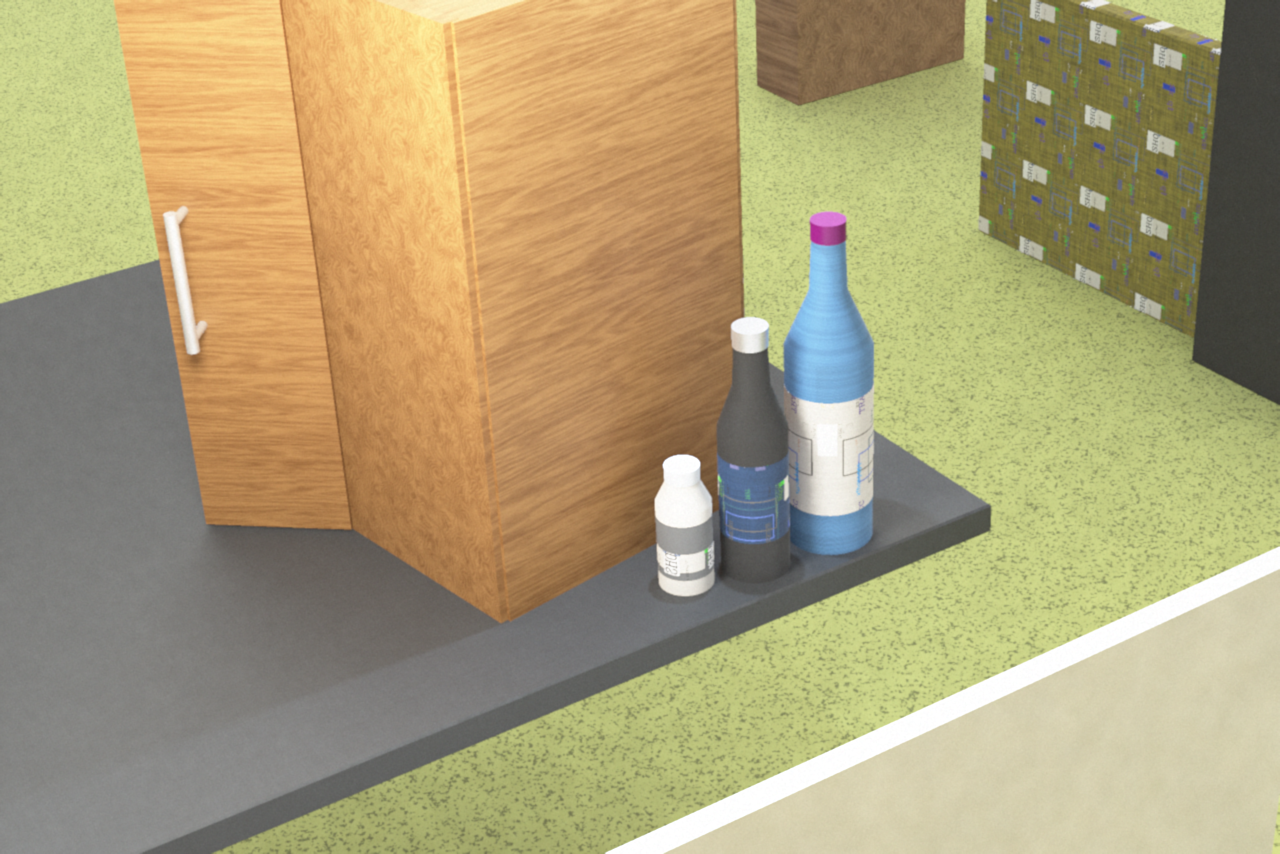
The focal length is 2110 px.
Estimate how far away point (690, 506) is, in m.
1.746
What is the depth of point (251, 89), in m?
1.697
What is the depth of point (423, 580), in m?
1.826
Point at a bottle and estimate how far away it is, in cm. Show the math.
Pixel: (684, 529)
Opposite edges: (681, 455), (687, 595)
Size in the image = sqrt((687 - 681)^2 + (595 - 455)^2) = 140 px
Real size: about 12.3 cm
Distance = focal length * real size / size in the image = 2110 * 12.3 / 140 = 185.4 cm
